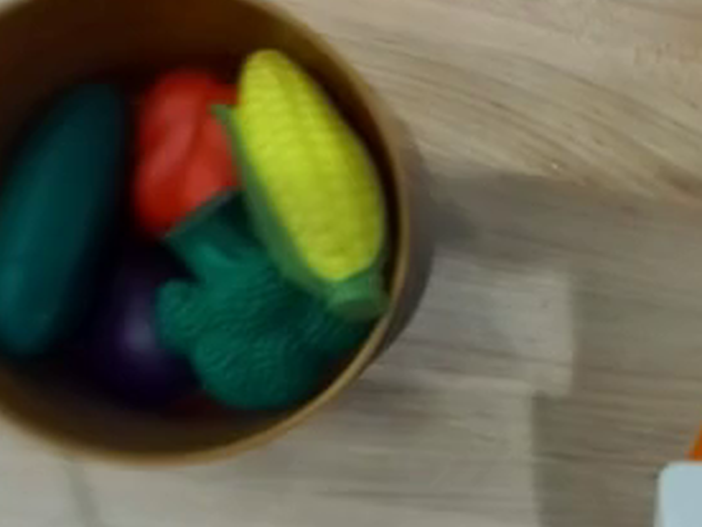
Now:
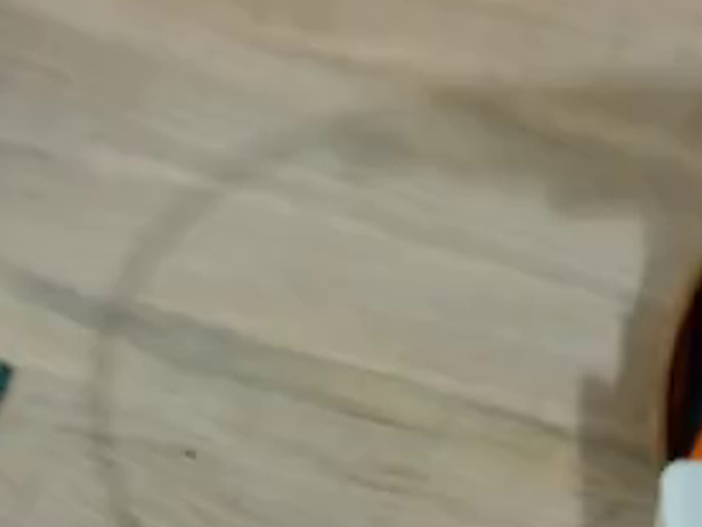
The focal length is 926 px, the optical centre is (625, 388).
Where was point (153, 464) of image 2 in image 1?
out of view
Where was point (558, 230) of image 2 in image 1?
out of view
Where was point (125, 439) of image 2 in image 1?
out of view
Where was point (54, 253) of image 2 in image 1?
out of view
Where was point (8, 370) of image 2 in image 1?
out of view
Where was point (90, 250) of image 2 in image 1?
out of view
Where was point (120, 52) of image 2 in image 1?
out of view
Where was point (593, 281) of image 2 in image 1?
out of view
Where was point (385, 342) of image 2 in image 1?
out of view
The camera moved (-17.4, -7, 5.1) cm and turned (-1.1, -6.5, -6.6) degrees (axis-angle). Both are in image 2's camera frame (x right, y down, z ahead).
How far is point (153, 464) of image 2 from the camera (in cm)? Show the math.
In image 1: out of view, so can't triangulate
Depth ≈ 30.2 cm
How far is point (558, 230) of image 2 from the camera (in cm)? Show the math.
In image 1: out of view, so can't triangulate
Depth ≈ 30.4 cm
